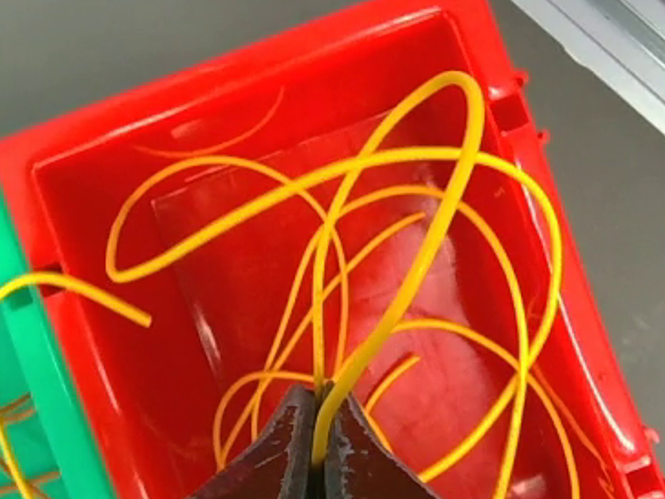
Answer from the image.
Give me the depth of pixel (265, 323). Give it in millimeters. 239
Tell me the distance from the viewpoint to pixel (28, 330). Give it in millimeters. 167
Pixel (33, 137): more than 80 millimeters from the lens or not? Yes
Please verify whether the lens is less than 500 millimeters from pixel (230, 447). Yes
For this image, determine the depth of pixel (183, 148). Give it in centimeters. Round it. 19
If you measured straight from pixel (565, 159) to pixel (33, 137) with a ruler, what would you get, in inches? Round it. 6
